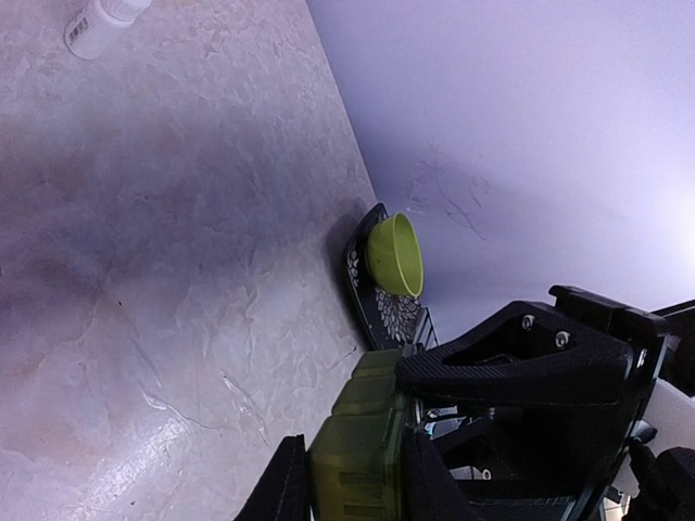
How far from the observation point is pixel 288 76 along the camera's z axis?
0.436m

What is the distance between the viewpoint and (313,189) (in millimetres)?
430

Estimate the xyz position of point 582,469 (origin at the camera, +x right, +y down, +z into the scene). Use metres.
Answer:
(0.093, 0.083, 0.117)

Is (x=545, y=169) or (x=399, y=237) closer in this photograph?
(x=399, y=237)

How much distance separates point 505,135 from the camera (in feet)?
1.948

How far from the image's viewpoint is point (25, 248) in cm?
14.1

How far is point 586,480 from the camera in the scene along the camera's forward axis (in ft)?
0.374

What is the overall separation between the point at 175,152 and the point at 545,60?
59.1cm

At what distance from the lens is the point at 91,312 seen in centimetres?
17.0

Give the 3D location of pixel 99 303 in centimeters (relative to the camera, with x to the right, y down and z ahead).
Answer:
(-13.4, 2.3, 17.6)

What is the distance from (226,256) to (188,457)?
0.147 metres

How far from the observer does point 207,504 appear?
19.9 cm

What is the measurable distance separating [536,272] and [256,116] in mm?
564

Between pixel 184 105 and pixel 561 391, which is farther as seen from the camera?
pixel 184 105

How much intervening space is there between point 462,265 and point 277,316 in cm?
47.2

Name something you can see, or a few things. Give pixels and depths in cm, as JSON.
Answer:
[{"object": "pill box", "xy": [359, 462], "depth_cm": 7.6}]

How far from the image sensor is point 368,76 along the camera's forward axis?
24.72 inches

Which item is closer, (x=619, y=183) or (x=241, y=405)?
(x=241, y=405)
